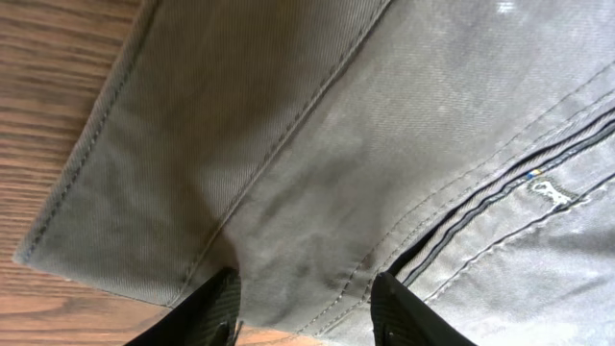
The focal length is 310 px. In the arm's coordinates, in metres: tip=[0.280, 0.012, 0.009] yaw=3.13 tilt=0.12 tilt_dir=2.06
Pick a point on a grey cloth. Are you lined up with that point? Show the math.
Grey cloth: pixel (306, 123)
Where the gripper would land: (303, 238)
Gap right in the picture ≈ 0.000 m
Gap up in the picture ≈ 0.044 m
Picture right, in the arm's axes = (cos(yaw), sin(yaw)) = (cos(3.13), sin(3.13)) = (-1.000, 0.012)
Picture up, in the arm's axes = (-sin(yaw), cos(yaw)) = (-0.012, -1.000)
Move = gap right · picture right + gap up · picture up = 0.000 · (-1.000, 0.012) + 0.044 · (-0.012, -1.000) = (-0.001, -0.044) m
Goal = tip + move = (0.280, 0.012) + (-0.001, -0.044) = (0.279, -0.032) m
Length of the move = √((-0.001)² + (-0.044)²) = 0.044 m
Lined up (within 0.02 m)? 0.044 ≥ 0.02, so no
